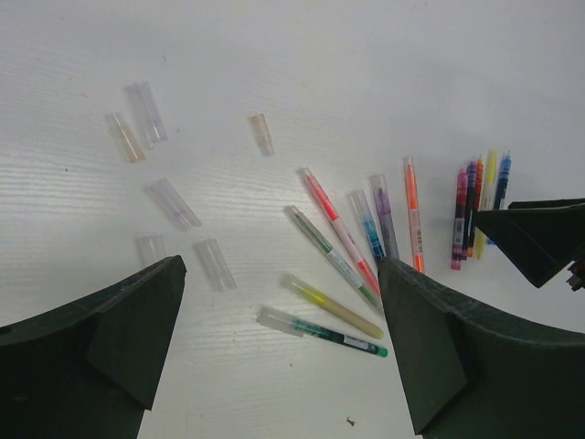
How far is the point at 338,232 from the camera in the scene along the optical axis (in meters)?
0.32

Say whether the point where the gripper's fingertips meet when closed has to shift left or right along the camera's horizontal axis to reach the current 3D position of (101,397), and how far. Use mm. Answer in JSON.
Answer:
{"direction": "left", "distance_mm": 42}

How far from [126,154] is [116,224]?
48 millimetres

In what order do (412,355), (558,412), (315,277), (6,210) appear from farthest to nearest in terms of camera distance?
(315,277) → (6,210) → (412,355) → (558,412)

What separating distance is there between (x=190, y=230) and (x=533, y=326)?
8.96 inches

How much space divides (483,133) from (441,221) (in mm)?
130

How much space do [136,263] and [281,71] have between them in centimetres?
19.0

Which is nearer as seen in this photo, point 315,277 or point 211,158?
point 211,158

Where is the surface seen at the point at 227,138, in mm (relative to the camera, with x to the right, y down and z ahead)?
(-53, -67, 277)

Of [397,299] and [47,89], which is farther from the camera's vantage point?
[47,89]

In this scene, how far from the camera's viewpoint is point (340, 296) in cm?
32.9

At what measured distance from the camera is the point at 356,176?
337 mm

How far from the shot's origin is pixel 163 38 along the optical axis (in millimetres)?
253

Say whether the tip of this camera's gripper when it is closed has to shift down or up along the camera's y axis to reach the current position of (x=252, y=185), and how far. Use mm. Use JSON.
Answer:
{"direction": "up", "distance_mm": 48}

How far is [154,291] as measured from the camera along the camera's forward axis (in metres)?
0.12

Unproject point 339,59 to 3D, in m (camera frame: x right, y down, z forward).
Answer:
(0.041, -0.151, 0.327)

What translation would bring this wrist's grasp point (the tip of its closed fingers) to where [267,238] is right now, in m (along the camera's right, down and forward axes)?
(-0.017, -0.005, 0.144)

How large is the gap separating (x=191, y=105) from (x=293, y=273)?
0.15 meters

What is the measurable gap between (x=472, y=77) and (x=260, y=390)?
1.344ft

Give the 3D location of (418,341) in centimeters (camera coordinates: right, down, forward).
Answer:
(3.6, 3.5, 10.6)

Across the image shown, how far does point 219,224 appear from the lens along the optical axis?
10.79 inches

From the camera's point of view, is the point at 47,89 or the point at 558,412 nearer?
the point at 558,412

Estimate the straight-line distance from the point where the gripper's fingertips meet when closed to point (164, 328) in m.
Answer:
0.05

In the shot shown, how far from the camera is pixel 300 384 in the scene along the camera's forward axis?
30.9 centimetres

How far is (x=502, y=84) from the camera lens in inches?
17.58

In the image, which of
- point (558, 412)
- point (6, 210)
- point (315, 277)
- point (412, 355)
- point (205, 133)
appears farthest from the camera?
point (315, 277)

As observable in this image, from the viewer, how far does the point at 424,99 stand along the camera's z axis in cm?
38.0
